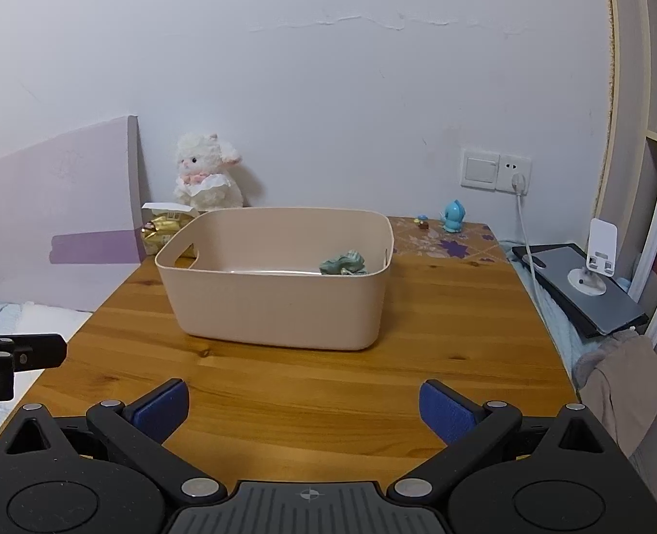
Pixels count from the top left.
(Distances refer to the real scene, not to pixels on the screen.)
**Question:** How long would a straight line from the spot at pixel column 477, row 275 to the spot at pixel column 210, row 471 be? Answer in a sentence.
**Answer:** The estimated distance from the spot at pixel column 210, row 471 to the spot at pixel column 477, row 275 is 52.3 cm.

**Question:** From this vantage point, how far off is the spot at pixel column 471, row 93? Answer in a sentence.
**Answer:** The spot at pixel column 471, row 93 lies at roughly 68.2 cm from the camera.

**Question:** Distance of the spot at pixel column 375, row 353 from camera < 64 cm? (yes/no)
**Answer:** yes

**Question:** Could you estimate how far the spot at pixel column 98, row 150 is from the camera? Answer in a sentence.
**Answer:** The spot at pixel column 98, row 150 has a depth from the camera of 75.7 cm.

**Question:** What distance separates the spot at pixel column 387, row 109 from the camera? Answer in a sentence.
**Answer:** Looking through the camera, the spot at pixel column 387, row 109 is about 72.5 cm away.

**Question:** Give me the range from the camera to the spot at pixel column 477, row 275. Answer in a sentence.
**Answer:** Measured from the camera, the spot at pixel column 477, row 275 is 60.3 cm away.

